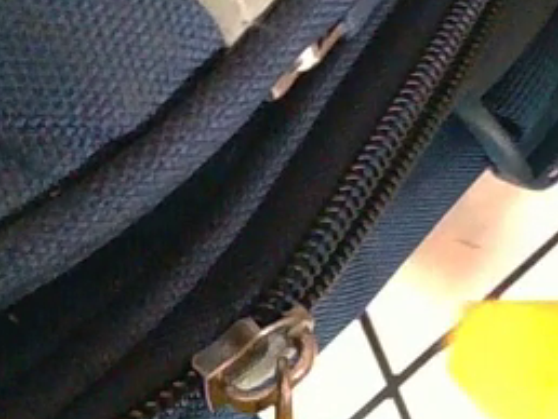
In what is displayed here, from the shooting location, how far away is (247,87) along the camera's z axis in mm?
79

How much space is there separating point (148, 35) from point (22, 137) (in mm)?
14

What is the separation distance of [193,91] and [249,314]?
25 mm

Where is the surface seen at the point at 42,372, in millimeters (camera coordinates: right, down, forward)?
(-23, 16, 84)

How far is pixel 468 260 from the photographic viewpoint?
0.236 meters

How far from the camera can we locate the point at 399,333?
0.224m

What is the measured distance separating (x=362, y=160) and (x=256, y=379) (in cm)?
2.7

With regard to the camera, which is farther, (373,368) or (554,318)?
(373,368)

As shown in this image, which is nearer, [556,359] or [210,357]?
[210,357]

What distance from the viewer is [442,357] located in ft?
0.769

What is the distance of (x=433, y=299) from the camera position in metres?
0.230

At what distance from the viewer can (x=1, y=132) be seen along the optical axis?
0.070m

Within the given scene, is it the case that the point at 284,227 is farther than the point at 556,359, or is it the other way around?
the point at 556,359

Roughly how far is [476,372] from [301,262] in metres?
0.086

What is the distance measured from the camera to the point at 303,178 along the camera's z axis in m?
0.096

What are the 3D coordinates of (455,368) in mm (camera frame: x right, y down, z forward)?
(34, 31, 168)

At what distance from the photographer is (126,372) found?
0.088 meters
